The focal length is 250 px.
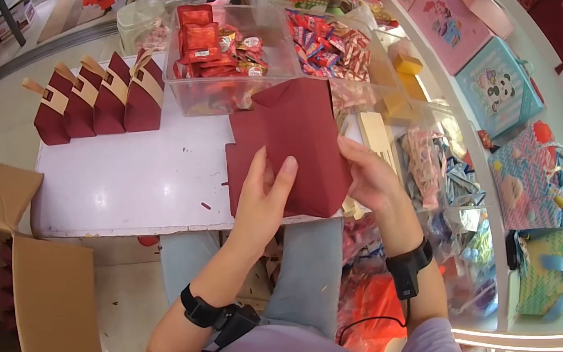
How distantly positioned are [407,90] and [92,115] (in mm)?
834

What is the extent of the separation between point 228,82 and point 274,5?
0.621m

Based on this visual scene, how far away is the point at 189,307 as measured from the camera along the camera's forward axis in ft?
0.865

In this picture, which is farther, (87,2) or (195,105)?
(87,2)

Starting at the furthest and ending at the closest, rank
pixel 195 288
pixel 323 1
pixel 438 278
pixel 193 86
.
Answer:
pixel 323 1, pixel 193 86, pixel 438 278, pixel 195 288

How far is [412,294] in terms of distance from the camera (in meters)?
0.291

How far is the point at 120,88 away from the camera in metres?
0.426

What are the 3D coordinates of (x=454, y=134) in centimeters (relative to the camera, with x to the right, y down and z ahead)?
(60.5, -14.8, 71.8)

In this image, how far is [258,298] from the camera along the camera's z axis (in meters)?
0.838

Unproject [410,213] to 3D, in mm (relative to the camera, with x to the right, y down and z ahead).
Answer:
(184, 51, 323)

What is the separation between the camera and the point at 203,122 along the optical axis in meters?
0.539

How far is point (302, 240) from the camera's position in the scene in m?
0.560

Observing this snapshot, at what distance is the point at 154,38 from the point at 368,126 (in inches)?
34.18

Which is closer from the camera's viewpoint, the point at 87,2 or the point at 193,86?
the point at 193,86

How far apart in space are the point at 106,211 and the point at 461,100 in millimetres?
1020

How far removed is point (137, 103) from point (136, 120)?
39 millimetres

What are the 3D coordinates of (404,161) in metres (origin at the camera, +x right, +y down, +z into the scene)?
(0.330, -0.039, 0.619)

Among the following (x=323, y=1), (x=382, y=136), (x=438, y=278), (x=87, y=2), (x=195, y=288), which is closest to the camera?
(x=195, y=288)

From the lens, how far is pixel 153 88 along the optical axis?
1.560 ft

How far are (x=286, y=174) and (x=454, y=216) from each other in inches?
31.10

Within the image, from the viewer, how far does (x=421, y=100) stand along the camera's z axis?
0.684 meters

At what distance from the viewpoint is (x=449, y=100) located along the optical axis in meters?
0.684
